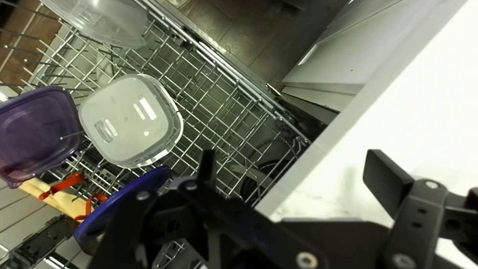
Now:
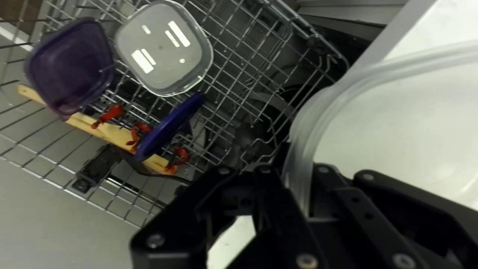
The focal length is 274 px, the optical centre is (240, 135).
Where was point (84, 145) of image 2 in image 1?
[33, 215]
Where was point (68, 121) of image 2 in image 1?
[22, 188]
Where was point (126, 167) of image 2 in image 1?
[74, 244]
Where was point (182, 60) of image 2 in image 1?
[146, 133]
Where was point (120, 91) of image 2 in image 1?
[85, 158]
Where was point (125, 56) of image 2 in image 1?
[87, 125]
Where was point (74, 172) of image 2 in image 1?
[7, 250]
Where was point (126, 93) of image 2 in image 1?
[90, 161]
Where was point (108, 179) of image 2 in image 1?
[49, 258]
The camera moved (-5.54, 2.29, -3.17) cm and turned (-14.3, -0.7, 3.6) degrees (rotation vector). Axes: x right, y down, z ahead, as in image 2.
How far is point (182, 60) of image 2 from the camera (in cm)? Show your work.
Same point in image 1: (146, 133)
Lens distortion: small
With the camera's turn undone = (146, 133) rotated by (14.3, 0.7, -3.6) degrees = (145, 69)
Shift in x = 145 − 182 = -37 px
Pixels from centre = 145 − 240 = -95 px
Depth = (focal length × move right − pixels from centre × move ahead) ÷ shift = (274 × (-5.54) − (-95) × (-3.17)) ÷ (-37) = (-1517.96 − 301.15) ÷ (-37) = -1819.11 ÷ (-37) = 49.2 cm
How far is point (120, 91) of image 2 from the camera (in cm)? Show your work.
Same point in image 1: (85, 158)
Lens distortion: small
With the camera's turn undone = (85, 158) rotated by (14.3, 0.7, -3.6) degrees = (88, 99)
Shift in x = 88 − 120 = -32 px
Pixels from centre = 88 − 240 = -152 px
Depth = (focal length × move right − pixels from centre × move ahead) ÷ shift = (274 × (-5.54) − (-152) × (-3.17)) ÷ (-32) = (-1517.96 − 481.84) ÷ (-32) = -1999.8 ÷ (-32) = 62.5 cm
